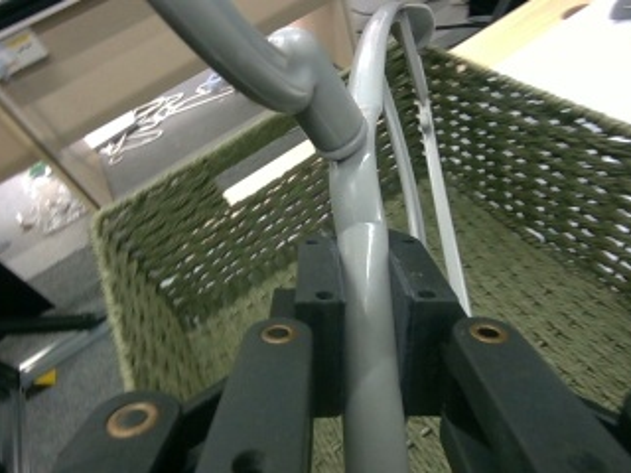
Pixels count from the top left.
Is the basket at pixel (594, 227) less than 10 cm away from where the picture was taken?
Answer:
Nope.
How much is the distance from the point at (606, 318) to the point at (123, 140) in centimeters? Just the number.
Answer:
211.7
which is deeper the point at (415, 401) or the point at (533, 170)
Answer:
point at (533, 170)
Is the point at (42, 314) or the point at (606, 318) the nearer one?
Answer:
point at (606, 318)
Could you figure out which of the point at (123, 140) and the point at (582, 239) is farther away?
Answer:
point at (123, 140)
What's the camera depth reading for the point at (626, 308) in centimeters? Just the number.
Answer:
25.1
